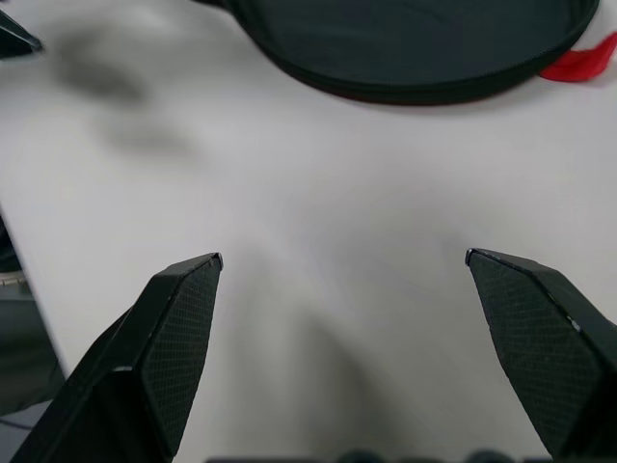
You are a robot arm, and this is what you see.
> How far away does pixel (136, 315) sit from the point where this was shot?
about 6.7 cm
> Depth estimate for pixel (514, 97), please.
about 17.7 cm
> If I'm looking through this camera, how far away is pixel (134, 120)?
about 19.9 cm
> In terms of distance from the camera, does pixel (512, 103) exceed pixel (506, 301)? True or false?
true
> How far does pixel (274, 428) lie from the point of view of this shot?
about 11.4 cm
